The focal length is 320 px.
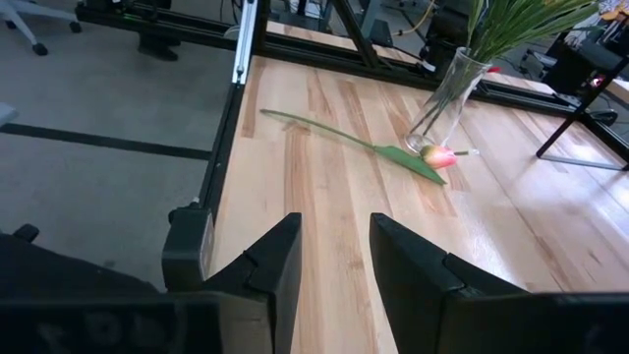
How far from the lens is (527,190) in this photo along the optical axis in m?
0.457

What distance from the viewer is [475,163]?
1.561ft

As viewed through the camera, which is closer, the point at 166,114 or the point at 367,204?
the point at 367,204

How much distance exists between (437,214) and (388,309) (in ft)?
1.036

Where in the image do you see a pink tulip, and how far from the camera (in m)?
(439, 155), 0.416 m

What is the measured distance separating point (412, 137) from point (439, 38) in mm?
247

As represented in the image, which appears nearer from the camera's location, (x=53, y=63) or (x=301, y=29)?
(x=301, y=29)

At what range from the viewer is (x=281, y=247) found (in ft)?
0.259

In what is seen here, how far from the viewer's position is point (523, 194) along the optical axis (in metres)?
0.449

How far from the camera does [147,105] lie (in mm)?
1661

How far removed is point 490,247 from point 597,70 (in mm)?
3401

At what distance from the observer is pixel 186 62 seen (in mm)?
2062

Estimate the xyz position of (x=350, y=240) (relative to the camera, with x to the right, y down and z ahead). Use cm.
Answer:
(3.7, 6.6, 31.9)

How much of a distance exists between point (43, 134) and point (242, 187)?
1.508 meters

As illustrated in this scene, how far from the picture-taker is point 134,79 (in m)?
1.798

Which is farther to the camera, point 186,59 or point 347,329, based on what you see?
point 186,59

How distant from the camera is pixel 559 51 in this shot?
3.168 metres

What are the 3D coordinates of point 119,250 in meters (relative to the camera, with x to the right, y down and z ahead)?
(-0.660, 0.261, 1.086)
